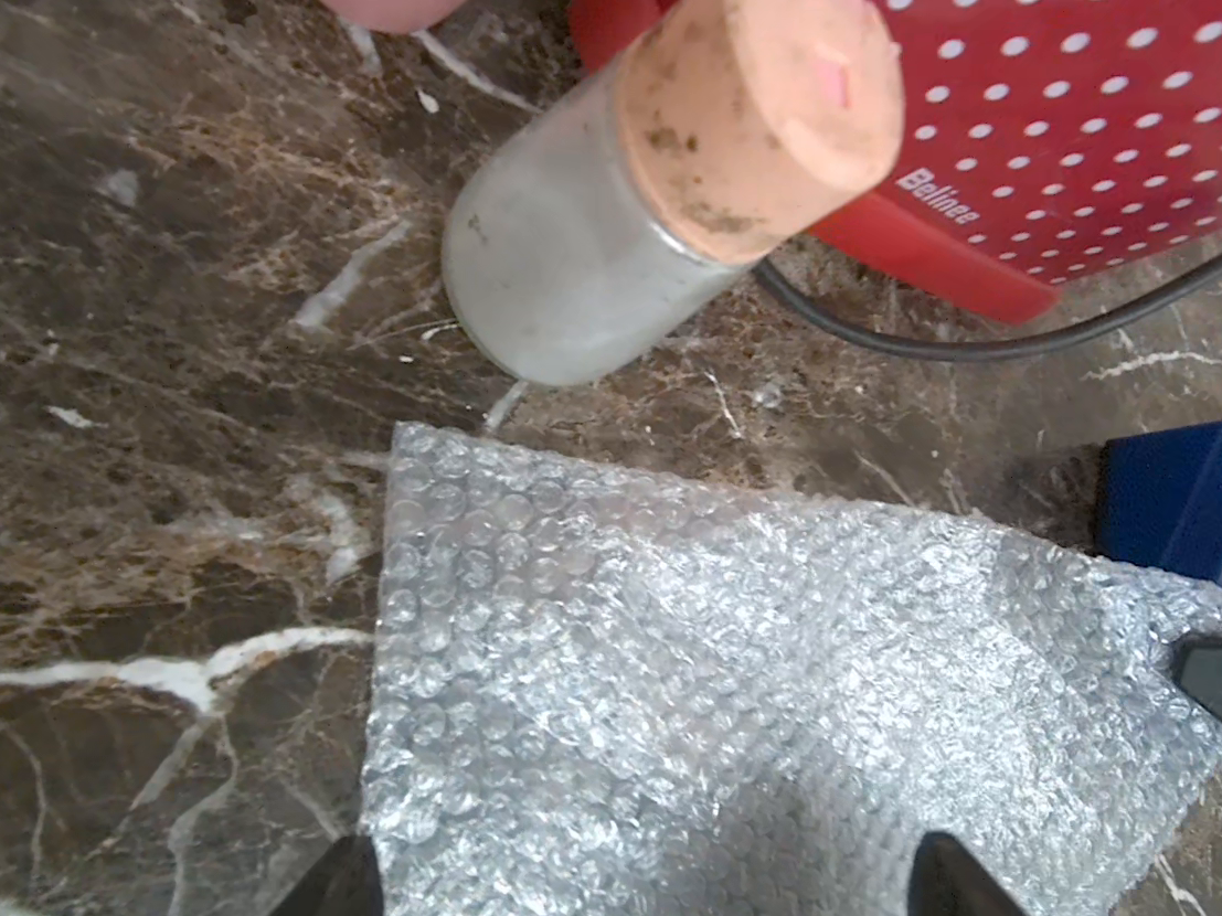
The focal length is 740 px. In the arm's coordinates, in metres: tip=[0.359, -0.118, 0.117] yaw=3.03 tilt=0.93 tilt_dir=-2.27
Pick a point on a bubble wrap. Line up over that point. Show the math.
Bubble wrap: at (699, 689)
Spot straight below the gripper: (386, 782)
Offset right in the image: about 0.097 m
Offset up in the image: about 0.018 m
Image right, in the arm's axes = (cos(yaw), sin(yaw)) = (cos(3.03), sin(3.03)) = (-0.994, 0.111)
Image up, in the arm's axes = (-sin(yaw), cos(yaw)) = (-0.111, -0.994)
Move = offset right * image right + offset up * image up = 0.097 * (-0.994, 0.111) + 0.018 * (-0.111, -0.994) = (-0.098, -0.007) m
Goal = tip + move = (0.359, -0.118) + (-0.098, -0.007) = (0.261, -0.125) m
Length of the move = sqrt((-0.098)^2 + (-0.007)^2) = 0.098 m
Lined up before moving (within 0.02 m)? 0.098 >= 0.02, so no
